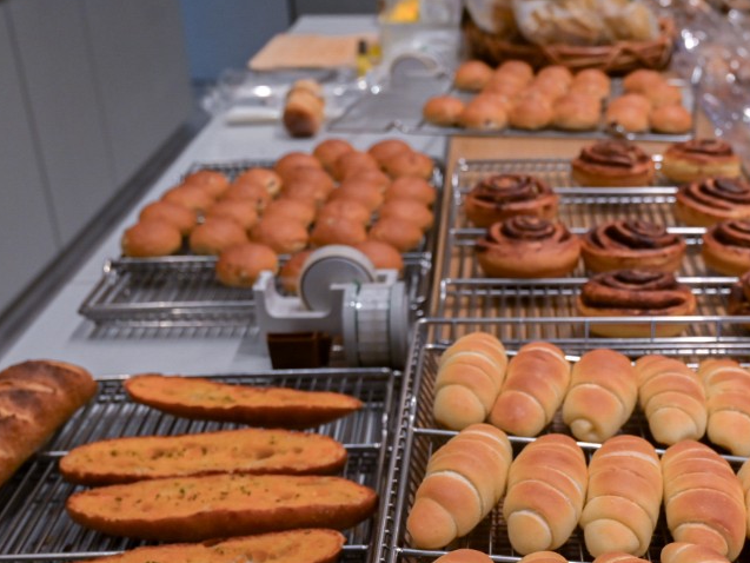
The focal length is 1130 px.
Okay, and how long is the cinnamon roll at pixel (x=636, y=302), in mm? 98 millimetres.
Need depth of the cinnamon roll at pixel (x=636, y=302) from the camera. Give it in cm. 93.1 centimetres.
